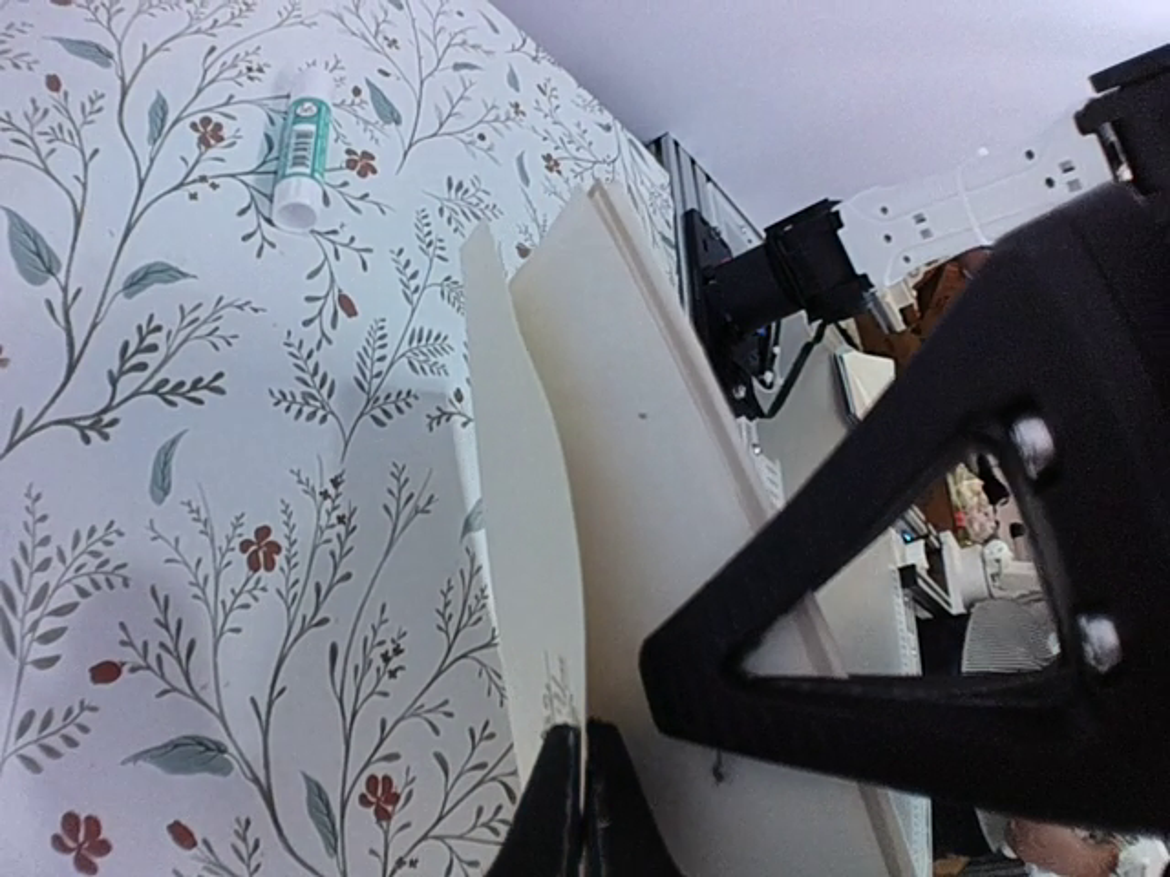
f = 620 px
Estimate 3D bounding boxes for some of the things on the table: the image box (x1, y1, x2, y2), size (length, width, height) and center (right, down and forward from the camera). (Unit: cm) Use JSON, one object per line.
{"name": "white green glue stick", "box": [272, 68, 333, 232], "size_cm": [8.3, 1.8, 2.0], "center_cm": [-11.7, -11.8, 21.5]}

